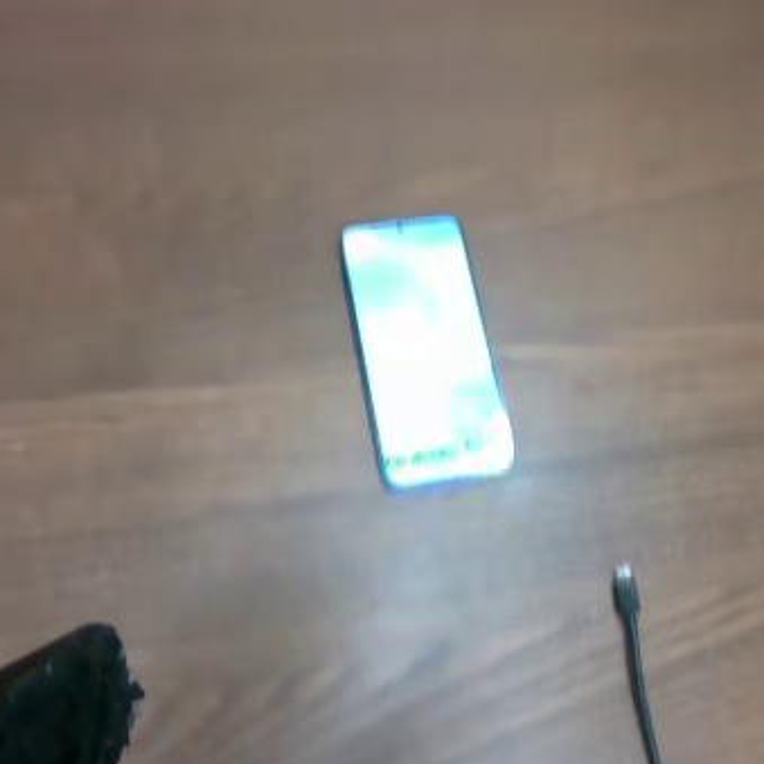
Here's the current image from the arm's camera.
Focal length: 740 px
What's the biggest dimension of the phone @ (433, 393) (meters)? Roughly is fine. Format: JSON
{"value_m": 0.16}
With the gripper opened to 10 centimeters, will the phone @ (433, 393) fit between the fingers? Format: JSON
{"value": true}
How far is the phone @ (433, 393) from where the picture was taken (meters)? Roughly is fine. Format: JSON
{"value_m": 0.42}
